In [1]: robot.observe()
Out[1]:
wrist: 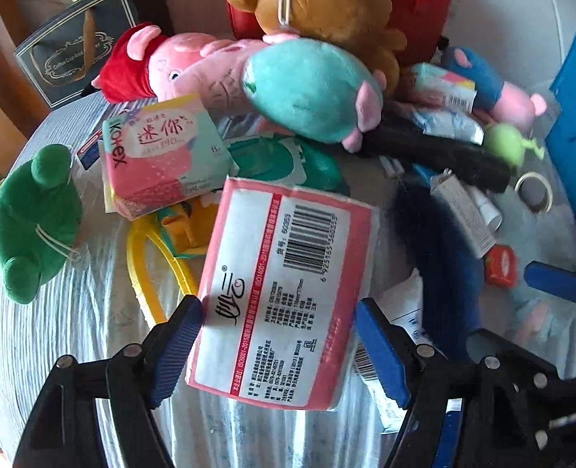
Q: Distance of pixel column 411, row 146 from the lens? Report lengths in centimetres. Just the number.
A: 18.5
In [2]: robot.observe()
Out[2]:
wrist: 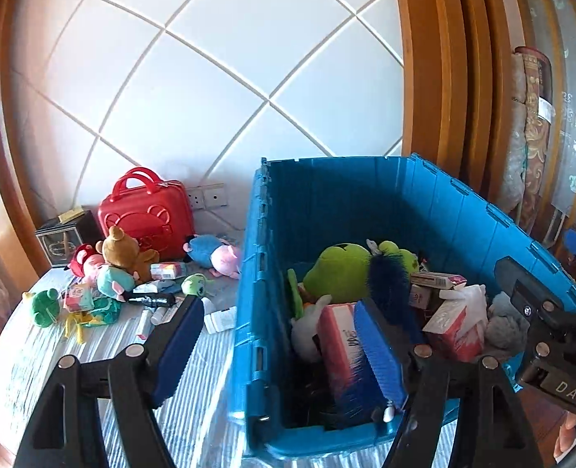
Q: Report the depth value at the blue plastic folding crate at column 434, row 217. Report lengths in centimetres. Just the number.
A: 49.2
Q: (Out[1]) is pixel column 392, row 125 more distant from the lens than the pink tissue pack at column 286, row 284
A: yes
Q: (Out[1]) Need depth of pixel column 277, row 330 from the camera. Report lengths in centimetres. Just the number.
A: 11.1
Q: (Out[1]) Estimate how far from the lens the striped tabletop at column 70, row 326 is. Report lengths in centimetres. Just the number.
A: 15.8
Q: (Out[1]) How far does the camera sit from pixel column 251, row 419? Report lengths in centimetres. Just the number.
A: 14.1
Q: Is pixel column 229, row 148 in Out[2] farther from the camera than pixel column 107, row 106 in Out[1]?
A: yes
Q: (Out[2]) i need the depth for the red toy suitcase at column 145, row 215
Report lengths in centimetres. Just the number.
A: 63.7
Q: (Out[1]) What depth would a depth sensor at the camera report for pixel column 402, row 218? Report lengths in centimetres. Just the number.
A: 19.9
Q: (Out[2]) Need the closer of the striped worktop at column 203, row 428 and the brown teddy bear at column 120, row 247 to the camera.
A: striped worktop
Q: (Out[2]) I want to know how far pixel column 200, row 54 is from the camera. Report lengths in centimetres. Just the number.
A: 57.6
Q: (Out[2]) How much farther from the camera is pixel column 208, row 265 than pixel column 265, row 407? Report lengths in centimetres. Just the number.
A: 55.2
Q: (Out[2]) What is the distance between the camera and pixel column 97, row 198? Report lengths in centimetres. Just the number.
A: 75.0
